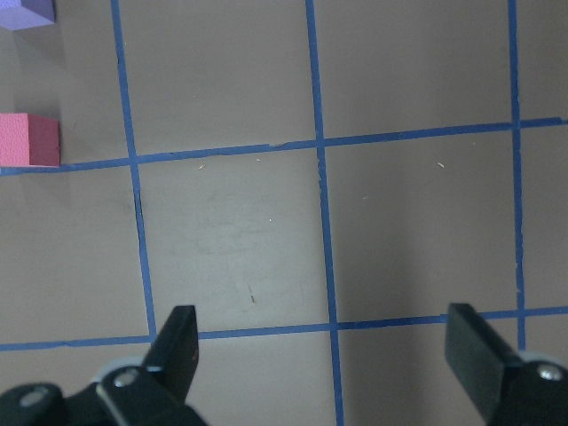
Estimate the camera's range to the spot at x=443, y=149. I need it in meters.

Estimated at 0.513 meters.

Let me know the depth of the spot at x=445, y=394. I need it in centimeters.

54.9 centimeters from the camera.

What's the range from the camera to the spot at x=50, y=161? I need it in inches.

The depth is 20.2 inches.

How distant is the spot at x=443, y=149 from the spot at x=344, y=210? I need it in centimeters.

The distance is about 14.3 centimeters.

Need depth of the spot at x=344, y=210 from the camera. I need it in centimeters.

About 52.7 centimeters.

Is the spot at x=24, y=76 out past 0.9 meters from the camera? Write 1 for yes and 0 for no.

0

